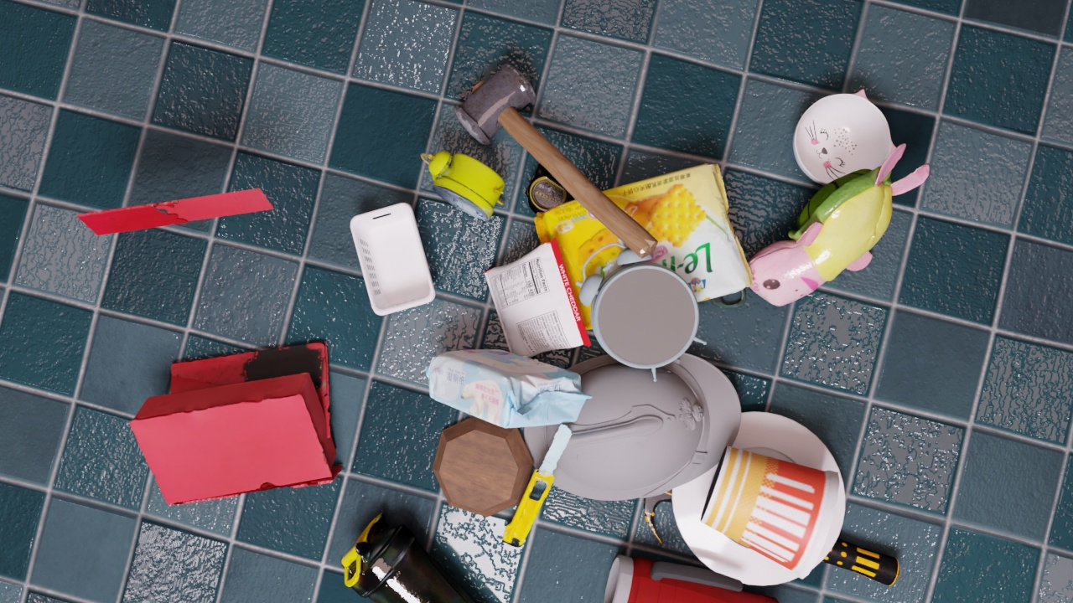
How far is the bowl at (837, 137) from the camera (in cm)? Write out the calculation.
Opposite edges: (793, 151), (887, 121)
Real size ~ 12.3 cm
Apparent size = sqrt((887 - 793)**2 + (151 - 121)**2) = 99 px
Focal length ~ 770 px
Depth = focal length * real size / apparent size = 770 * 12.3 / 99 = 95.7 cm
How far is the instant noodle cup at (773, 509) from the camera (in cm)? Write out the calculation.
Opposite edges: (713, 477), (828, 515)
Real size ~ 13.7 cm
Apparent size = sqrt((828 - 713)**2 + (515 - 477)**2) = 121 px
Depth = focal length * real size / apparent size = 770 * 13.7 / 121 = 87.2 cm
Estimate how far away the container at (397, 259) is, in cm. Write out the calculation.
Opposite edges: (378, 208), (406, 309)
Real size ~ 13.3 cm
Apparent size = sqrt((406 - 378)**2 + (309 - 208)**2) = 105 px
Depth = focal length * real size / apparent size = 770 * 13.3 / 105 = 97.5 cm
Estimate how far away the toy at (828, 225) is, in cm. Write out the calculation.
Opposite edges: (905, 145), (757, 295)
Real size ~ 24.9 cm
Apparent size = sqrt((905 - 757)**2 + (295 - 145)**2) = 211 px
Depth = focal length * real size / apparent size = 770 * 24.9 / 211 = 90.9 cm
